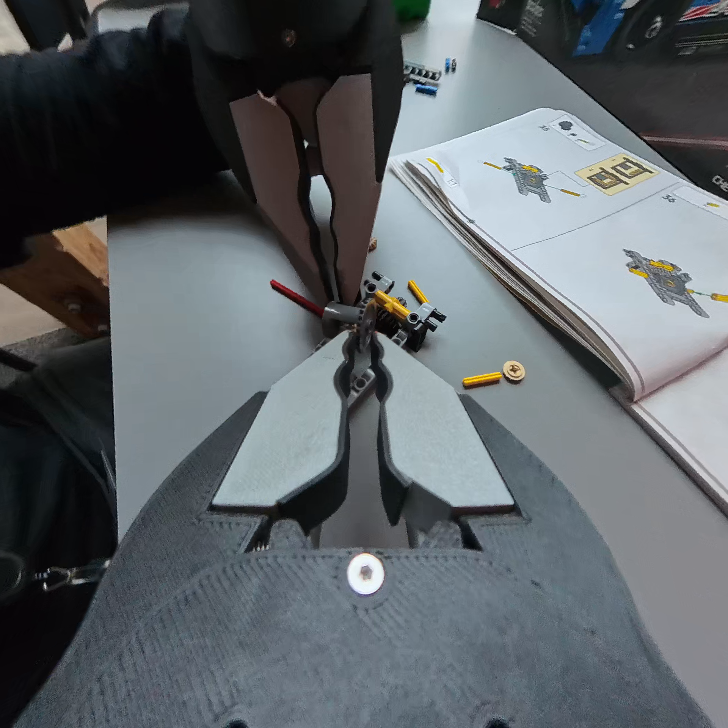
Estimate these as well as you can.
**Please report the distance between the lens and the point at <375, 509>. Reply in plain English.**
That's 15.4 centimeters.

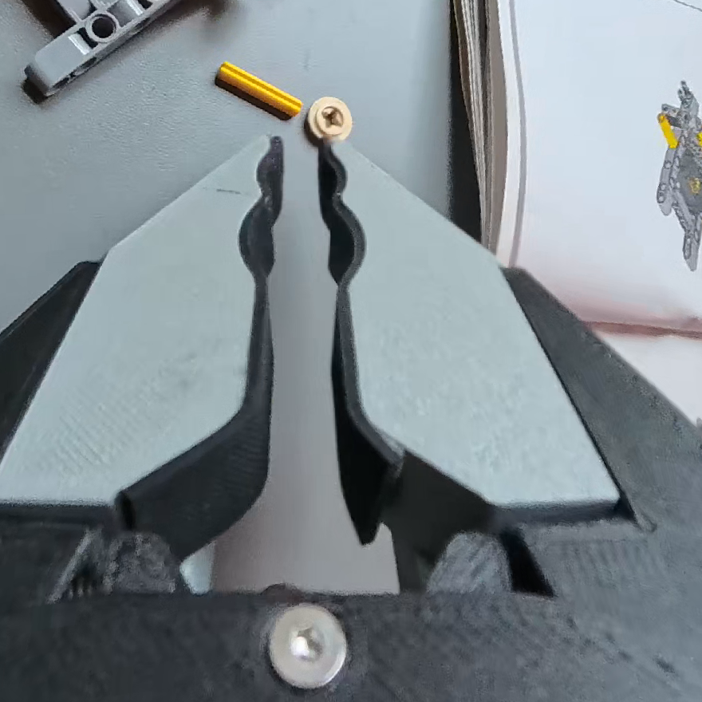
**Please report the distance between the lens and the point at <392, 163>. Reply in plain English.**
That's 17.6 centimeters.

